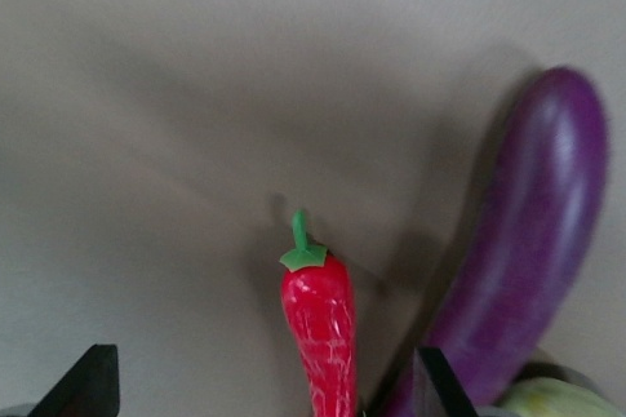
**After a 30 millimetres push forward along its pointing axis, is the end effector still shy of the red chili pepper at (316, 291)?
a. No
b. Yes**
b. Yes

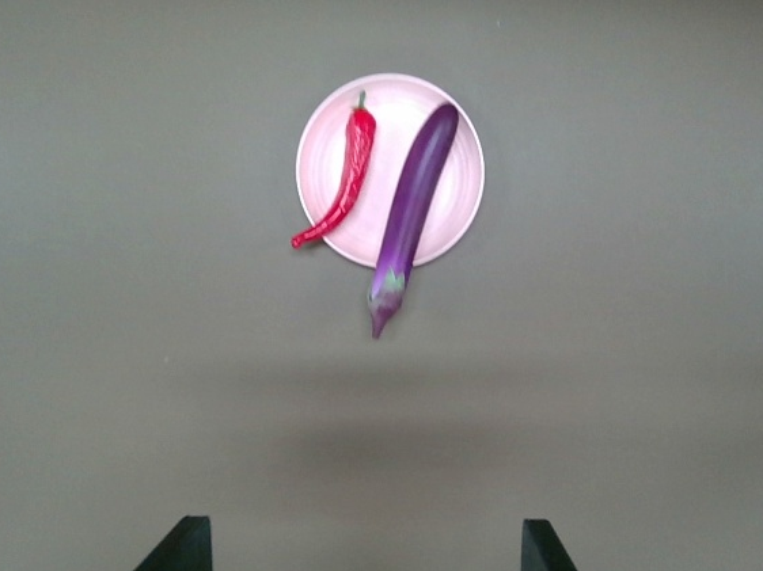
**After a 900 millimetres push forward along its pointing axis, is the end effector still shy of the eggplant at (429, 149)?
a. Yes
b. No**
b. No

